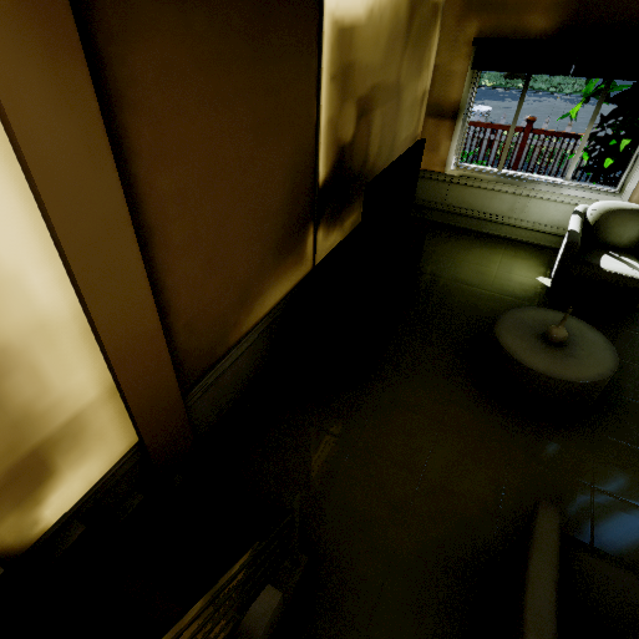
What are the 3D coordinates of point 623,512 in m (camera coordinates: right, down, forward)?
(1.92, 1.23, 2.69)

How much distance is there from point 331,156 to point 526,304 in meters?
2.67

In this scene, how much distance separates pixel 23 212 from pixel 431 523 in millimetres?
2673

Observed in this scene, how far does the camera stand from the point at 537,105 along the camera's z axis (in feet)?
47.5

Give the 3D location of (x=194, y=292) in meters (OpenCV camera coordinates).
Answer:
(-0.69, -0.15, 2.13)

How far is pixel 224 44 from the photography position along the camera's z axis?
5.79 feet

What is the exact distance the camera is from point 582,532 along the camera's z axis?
2578 mm

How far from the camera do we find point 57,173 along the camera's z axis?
123 cm

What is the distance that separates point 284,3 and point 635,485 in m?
3.67

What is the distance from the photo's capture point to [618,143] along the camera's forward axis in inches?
206

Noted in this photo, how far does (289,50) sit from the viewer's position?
2.20 meters

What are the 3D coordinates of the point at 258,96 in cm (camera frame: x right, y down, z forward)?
(-33, -119, 209)

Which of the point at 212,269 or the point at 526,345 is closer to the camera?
the point at 212,269

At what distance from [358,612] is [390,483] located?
782 mm

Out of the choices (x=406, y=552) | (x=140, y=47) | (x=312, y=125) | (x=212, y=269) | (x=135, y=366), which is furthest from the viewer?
(x=312, y=125)

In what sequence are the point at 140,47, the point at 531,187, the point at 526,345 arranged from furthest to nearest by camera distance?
the point at 531,187, the point at 526,345, the point at 140,47

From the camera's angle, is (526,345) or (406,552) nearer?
(406,552)

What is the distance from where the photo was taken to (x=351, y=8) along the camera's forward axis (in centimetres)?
266

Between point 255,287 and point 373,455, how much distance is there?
1.46 meters

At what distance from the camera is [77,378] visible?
162 cm

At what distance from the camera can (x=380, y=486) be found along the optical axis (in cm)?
273

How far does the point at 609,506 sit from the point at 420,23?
4336 millimetres

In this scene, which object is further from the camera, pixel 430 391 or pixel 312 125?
pixel 430 391
